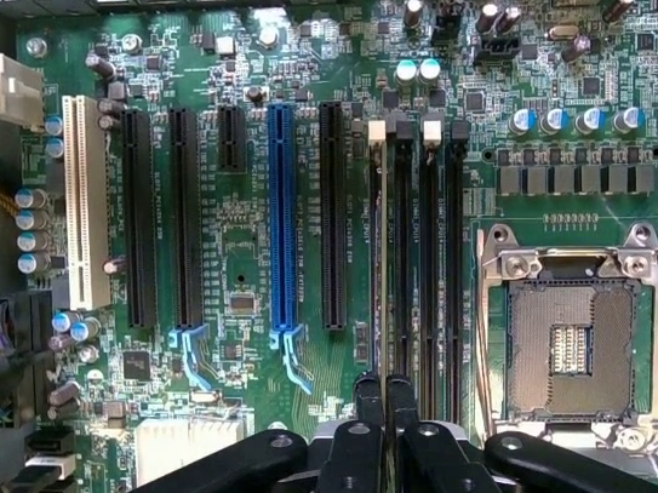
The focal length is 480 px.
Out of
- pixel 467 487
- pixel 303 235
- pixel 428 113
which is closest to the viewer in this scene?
pixel 467 487

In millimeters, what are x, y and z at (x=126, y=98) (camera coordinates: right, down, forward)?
(-85, -62, 202)

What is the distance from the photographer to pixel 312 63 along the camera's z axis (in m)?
0.20

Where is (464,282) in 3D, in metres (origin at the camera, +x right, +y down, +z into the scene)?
(0.055, 0.015, 0.192)

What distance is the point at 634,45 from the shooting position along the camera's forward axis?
184mm

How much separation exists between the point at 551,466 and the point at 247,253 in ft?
0.46

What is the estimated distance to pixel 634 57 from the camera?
184 millimetres

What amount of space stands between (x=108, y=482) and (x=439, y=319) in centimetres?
16.2

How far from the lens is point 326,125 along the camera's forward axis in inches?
7.49

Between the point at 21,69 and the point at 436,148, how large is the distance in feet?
0.55

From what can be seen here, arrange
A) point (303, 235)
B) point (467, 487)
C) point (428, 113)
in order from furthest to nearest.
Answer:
point (303, 235) > point (428, 113) > point (467, 487)

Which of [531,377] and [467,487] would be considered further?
[531,377]

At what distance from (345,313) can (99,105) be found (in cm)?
13.0

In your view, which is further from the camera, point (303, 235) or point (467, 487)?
point (303, 235)

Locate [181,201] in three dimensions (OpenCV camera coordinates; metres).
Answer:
(-0.061, -0.019, 0.199)

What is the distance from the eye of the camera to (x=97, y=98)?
0.665 feet

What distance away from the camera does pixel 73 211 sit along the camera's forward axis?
191 millimetres

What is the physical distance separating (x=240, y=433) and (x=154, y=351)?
0.166 ft

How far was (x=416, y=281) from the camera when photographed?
19.4 centimetres

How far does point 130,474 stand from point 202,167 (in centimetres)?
13.8

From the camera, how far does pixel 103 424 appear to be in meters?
0.21

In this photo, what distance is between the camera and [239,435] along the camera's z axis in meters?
0.20
